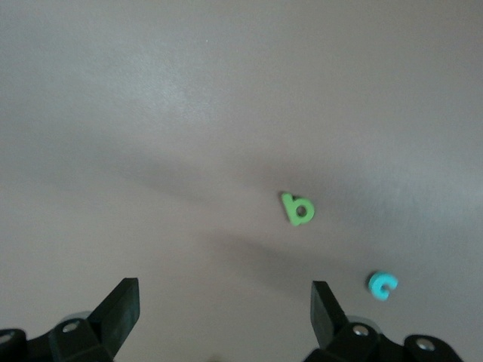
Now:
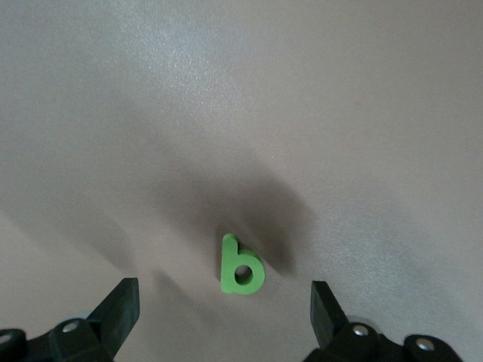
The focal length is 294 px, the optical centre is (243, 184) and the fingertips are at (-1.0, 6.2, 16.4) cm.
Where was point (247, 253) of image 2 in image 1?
[300, 199]
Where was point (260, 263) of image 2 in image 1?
[310, 203]
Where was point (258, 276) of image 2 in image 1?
[310, 210]
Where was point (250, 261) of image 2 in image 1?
[303, 203]
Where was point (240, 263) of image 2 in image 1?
[297, 205]
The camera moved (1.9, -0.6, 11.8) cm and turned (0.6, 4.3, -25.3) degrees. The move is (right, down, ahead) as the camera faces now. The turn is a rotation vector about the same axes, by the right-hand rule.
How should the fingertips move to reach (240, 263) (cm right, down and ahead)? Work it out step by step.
In image 1: (297, 205)
Lens distortion: small
Without the rotation = (297, 205) rotated by (-0.6, -4.3, 25.3) degrees = (261, 224)
Disparity in y = 224 - 263 = -39 px
Pixels from centre = 224 - 184 = 40 px
Depth = (focal length * move down - pixels from centre * move ahead) / disparity = (294 * (-0.6) - 40 * 11.8) / (-39) = (-176.4 - 472) / (-39) = -648.4 / (-39) = 16.6 cm
Right of the camera = (x - centre x) * depth / focal length = (240 - 243) * 16.6 / 294 = -0.2 cm
Down from the camera = (y - centre y) * depth / focal length = (263 - 184) * 16.6 / 294 = 4.5 cm
Offset = (right, down, depth) - fingertips = (-0.2, 4.5, 16.6) - (-1.0, 6.2, 16.4) = (0.8, -1.7, 0.2) cm
Between the fingers? maybe
